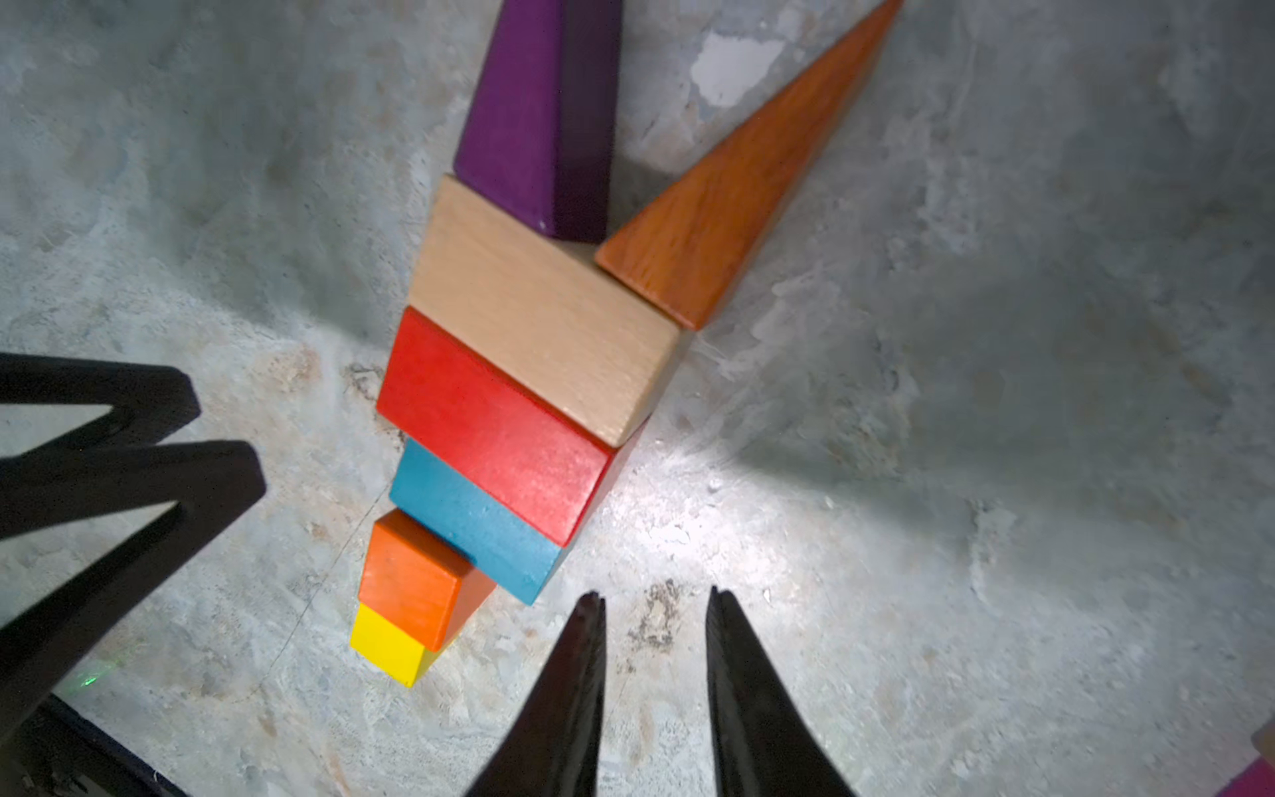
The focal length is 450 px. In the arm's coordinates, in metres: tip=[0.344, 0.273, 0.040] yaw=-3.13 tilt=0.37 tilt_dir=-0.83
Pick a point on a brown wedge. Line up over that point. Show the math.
Brown wedge: at (730, 199)
Spot straight below the gripper: (680, 561)
Gap right in the picture ≈ 0.013 m
Gap up in the picture ≈ 0.084 m
Picture right, in the arm's axes = (cos(yaw), sin(yaw)) = (cos(-3.13), sin(-3.13)) = (-1.000, -0.012)
Picture up, in the arm's axes = (-sin(yaw), cos(yaw)) = (0.012, -1.000)
Move = gap right × picture right + gap up × picture up = 0.013 × (-1.000, -0.012) + 0.084 × (0.012, -1.000) = (-0.012, -0.084) m
Goal = tip + move = (0.344, 0.273) + (-0.012, -0.084) = (0.332, 0.189) m
Distance to move = √((-0.012)² + (-0.084)²) = 0.085 m
Lined up before the move (within 0.02 m)? 0.085 ≥ 0.02, so no
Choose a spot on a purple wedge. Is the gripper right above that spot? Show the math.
Purple wedge: at (534, 118)
Spot straight below the gripper: (680, 561)
Gap right in the picture ≈ -0.024 m
Gap up in the picture ≈ 0.098 m
Picture right, in the arm's axes = (cos(yaw), sin(yaw)) = (cos(-3.13), sin(-3.13)) = (-1.000, -0.012)
Picture up, in the arm's axes = (-sin(yaw), cos(yaw)) = (0.012, -1.000)
Move = gap right × picture right + gap up × picture up = -0.024 × (-1.000, -0.012) + 0.098 × (0.012, -1.000) = (0.025, -0.098) m
Goal = tip + move = (0.344, 0.273) + (0.025, -0.098) = (0.369, 0.175) m
Distance to move = √(0.025² + (-0.098)²) = 0.101 m
Lined up (within 0.02 m)? 0.101 ≥ 0.02, so no
